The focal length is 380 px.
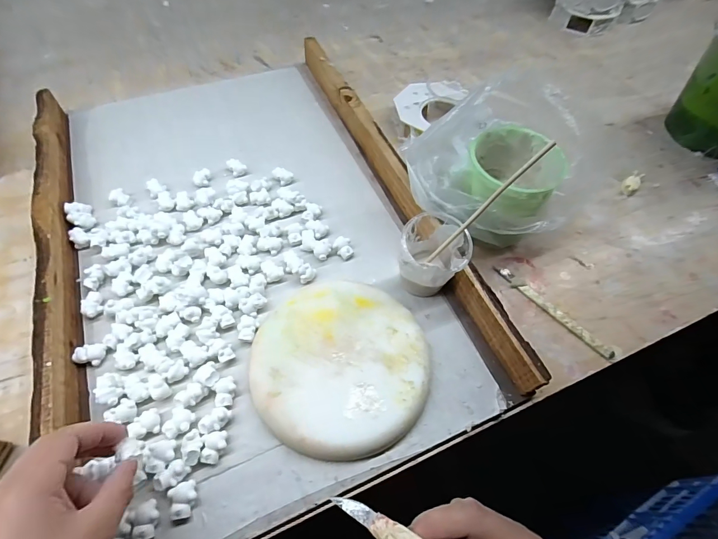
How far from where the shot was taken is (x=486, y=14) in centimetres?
76.3

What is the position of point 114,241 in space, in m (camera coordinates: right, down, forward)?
(-0.267, -0.031, 0.415)

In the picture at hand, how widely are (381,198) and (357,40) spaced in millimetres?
390

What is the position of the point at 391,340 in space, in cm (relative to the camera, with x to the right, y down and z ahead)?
(3.1, 6.8, 36.2)

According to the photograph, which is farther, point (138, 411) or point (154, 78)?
point (154, 78)

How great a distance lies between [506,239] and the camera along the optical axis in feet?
1.406

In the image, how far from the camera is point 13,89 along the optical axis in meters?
0.577

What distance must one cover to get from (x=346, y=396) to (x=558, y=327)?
0.781ft

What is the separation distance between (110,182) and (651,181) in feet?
2.332

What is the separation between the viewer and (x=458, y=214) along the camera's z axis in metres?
0.392

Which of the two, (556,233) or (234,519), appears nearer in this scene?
(234,519)

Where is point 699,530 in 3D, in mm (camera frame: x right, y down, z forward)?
(740, 569, 826)

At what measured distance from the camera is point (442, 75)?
63.3cm

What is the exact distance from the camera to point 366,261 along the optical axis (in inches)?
16.92

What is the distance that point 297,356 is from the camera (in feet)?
1.141

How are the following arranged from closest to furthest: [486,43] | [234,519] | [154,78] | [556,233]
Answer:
[234,519] < [556,233] < [154,78] < [486,43]

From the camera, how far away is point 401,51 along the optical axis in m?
0.675

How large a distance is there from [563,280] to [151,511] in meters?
0.449

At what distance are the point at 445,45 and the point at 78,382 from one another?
2.442ft

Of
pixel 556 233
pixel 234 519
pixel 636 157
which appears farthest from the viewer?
pixel 636 157

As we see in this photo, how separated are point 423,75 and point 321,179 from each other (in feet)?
0.968

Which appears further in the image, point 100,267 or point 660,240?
point 660,240

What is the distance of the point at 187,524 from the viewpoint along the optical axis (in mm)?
291
